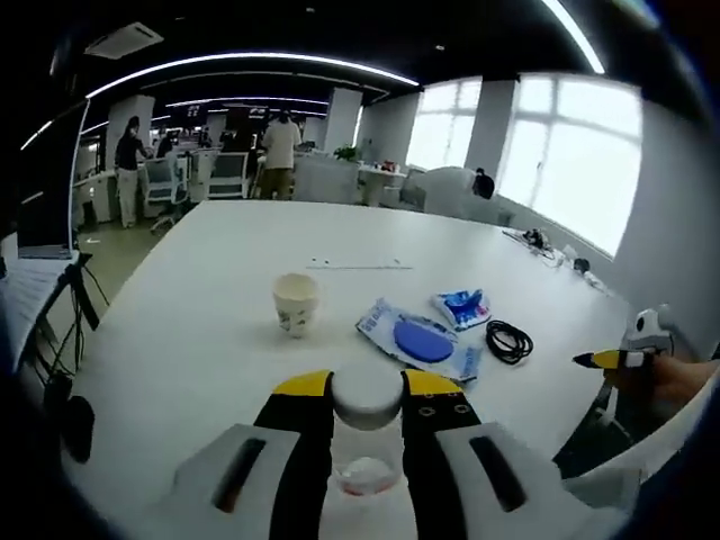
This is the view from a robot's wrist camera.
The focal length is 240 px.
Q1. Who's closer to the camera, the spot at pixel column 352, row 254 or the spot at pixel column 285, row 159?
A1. spot at pixel column 352, row 254

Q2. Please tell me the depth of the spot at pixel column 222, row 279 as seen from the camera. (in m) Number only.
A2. 0.44

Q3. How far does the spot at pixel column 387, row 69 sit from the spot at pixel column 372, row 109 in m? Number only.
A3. 2.54

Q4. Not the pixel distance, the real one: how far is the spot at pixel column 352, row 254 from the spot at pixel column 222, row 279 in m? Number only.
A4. 0.35

